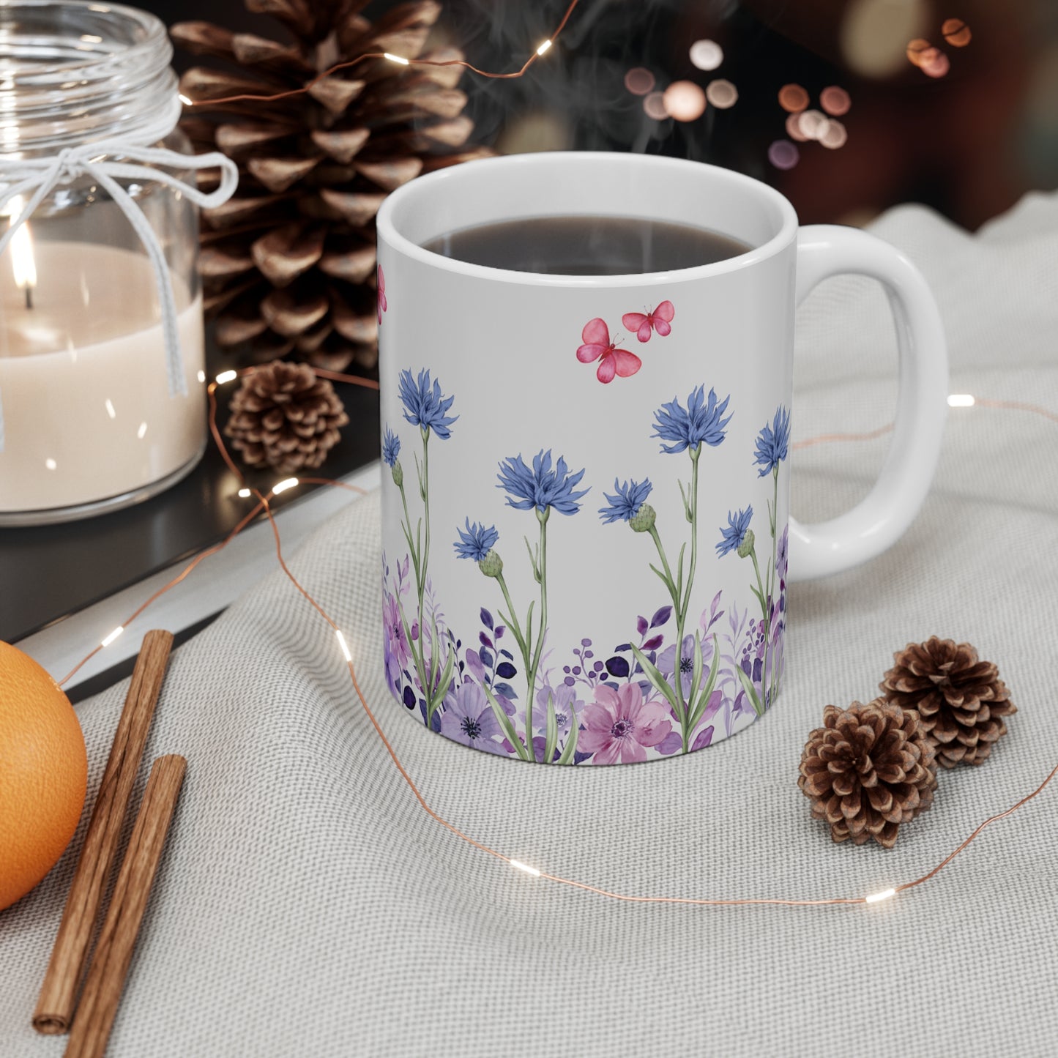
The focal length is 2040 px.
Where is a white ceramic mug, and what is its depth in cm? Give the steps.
Pixel: (619, 474)
Endpoints: (539, 758), (687, 165)
Span in pixels = √((687 - 539)² + (758 - 165)²) = 611 px
True span ≈ 12.0 cm
Depth = focal length × true span / span in pixels = 2040 × 12.0 / 611 = 40.1 cm
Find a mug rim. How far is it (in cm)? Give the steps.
Pixel: (582, 280)
Endpoints: (379, 217), (794, 223)
Span in pixels = √((794 - 379)² + (223 - 217)²) = 415 px
True span ≈ 8.1 cm
Depth = focal length × true span / span in pixels = 2040 × 8.1 / 415 = 39.8 cm
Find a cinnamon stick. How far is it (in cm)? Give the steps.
Pixel: (102, 839)
Endpoints: (45, 1033), (159, 632)
Span in pixels = √((159 - 45)² + (1033 - 632)²) = 417 px
True span ≈ 7.9 cm
Depth = focal length × true span / span in pixels = 2040 × 7.9 / 417 = 38.6 cm
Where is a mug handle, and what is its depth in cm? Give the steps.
Pixel: (910, 408)
Endpoints: (872, 558), (884, 244)
Span in pixels = √((884 - 872)² + (558 - 244)²) = 314 px
True span ≈ 6.8 cm
Depth = focal length × true span / span in pixels = 2040 × 6.8 / 314 = 44.2 cm
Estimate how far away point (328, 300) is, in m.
0.580
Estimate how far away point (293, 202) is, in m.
0.583
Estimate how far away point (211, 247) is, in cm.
58.2
